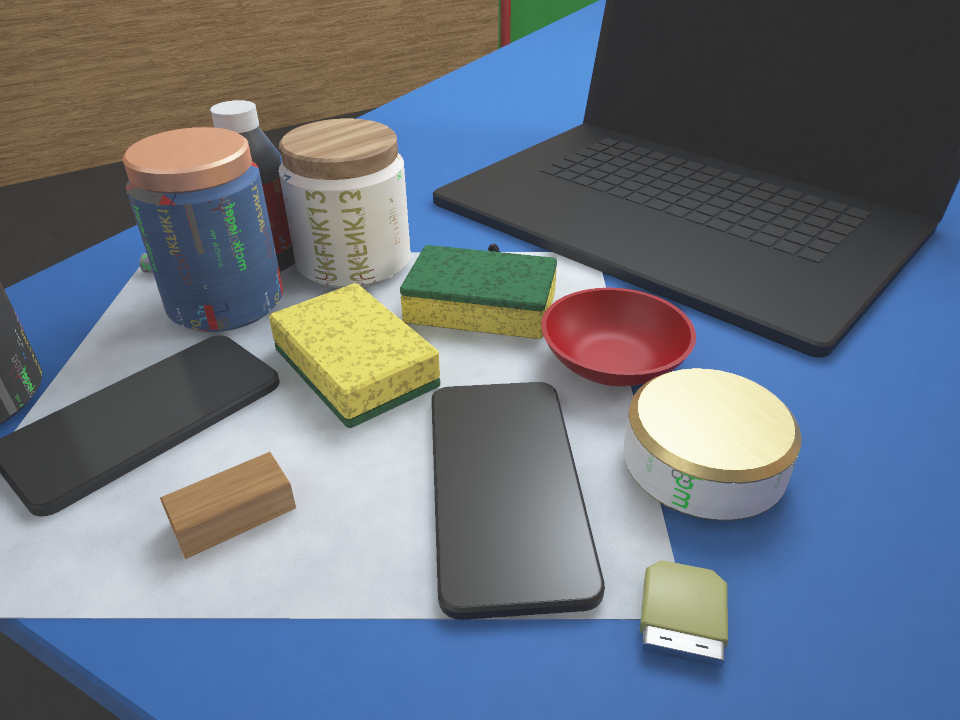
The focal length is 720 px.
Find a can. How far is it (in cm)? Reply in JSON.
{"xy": [711, 444], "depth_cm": 35.1}
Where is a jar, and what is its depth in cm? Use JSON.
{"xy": [204, 227], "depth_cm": 44.0}
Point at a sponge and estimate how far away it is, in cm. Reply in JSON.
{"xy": [479, 291], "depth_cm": 47.6}
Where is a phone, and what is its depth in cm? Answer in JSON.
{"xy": [130, 423], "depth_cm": 40.6}
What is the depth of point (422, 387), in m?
0.433
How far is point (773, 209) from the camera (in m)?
0.607
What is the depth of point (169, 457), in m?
0.396
